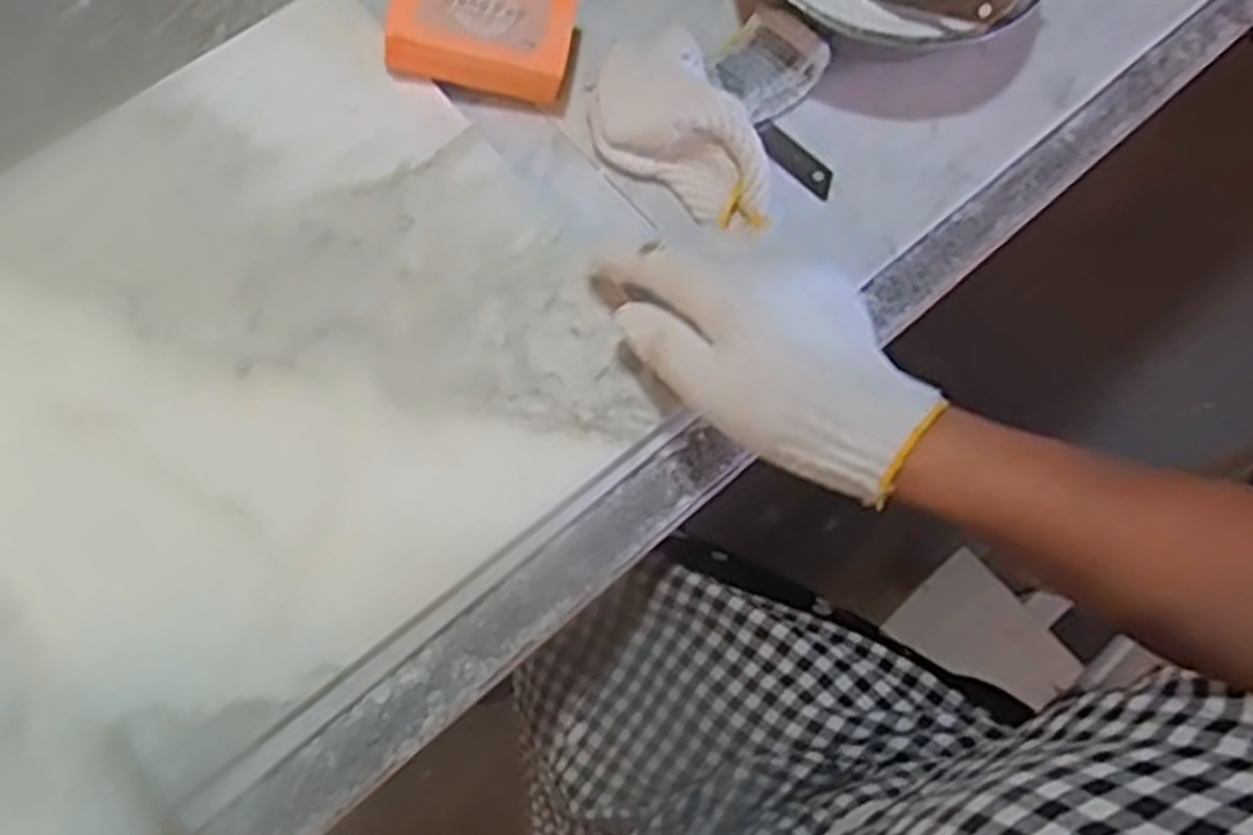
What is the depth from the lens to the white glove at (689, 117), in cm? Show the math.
Edge pixels: (619, 44), (760, 228)
Physical size across the view ≈ 11.7 cm
Apparent size = √((760 - 619)² + (228 - 44)²) = 232 px
Focal length ≈ 1000 px
Depth = focal length · physical size / apparent size = 1000 · 11.7 / 232 = 50.4 cm
